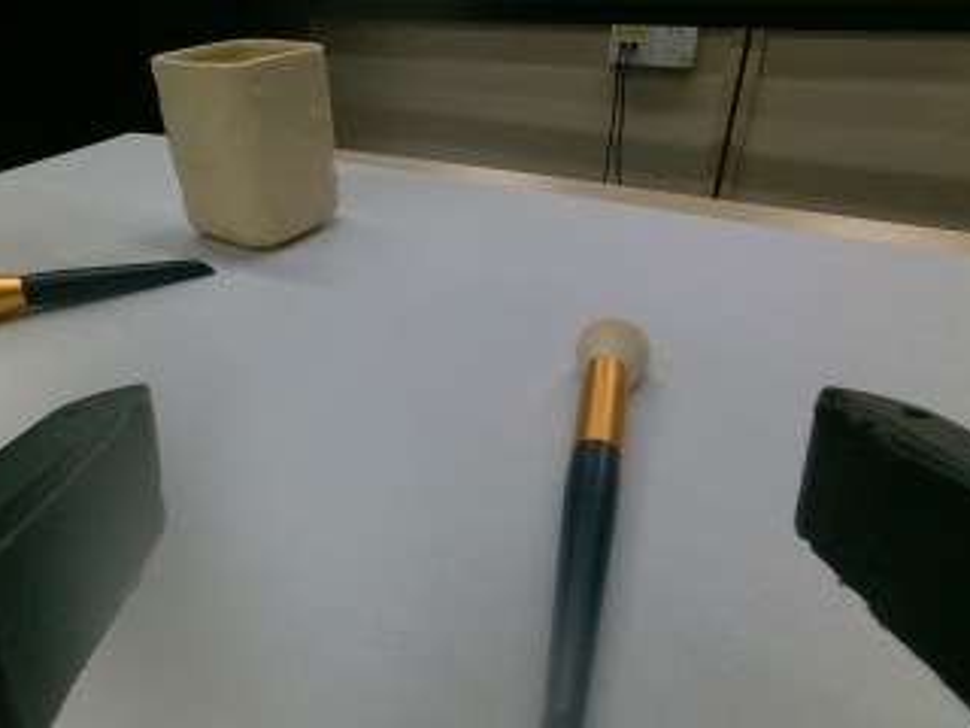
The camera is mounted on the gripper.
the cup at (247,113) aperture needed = 3.8 inches
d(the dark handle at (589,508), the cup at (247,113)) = 11.1 inches
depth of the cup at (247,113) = 14.1 inches
